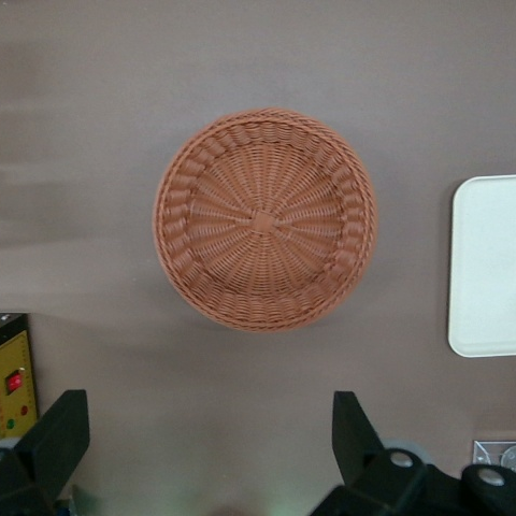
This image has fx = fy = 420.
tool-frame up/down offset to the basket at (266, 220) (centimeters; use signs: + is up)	+4.1
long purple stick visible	No
